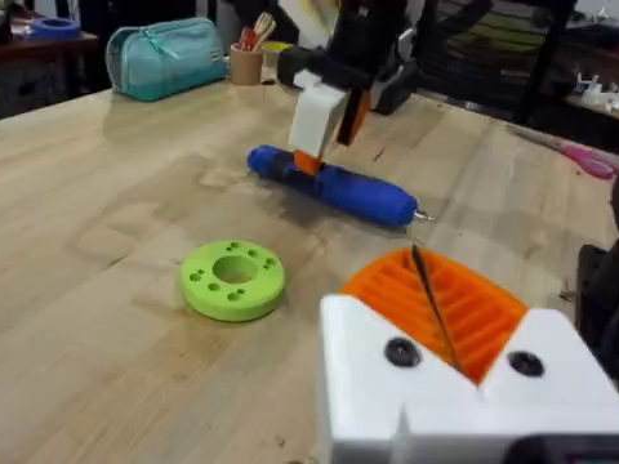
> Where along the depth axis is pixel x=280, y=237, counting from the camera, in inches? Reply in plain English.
Pixel x=280, y=237 is at a depth of 19.3 inches.
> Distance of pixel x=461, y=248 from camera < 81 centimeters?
yes
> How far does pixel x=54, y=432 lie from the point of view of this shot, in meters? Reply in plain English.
Relative to the camera, pixel x=54, y=432 sits at a depth of 0.285 meters.
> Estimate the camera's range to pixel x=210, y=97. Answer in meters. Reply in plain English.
Pixel x=210, y=97 is at a depth of 0.781 meters.
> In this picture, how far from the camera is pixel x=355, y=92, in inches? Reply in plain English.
The distance from the camera to pixel x=355, y=92 is 18.4 inches.
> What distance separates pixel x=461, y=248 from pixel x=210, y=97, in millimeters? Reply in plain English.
The 3D distance between pixel x=461, y=248 and pixel x=210, y=97 comes to 484 millimeters.
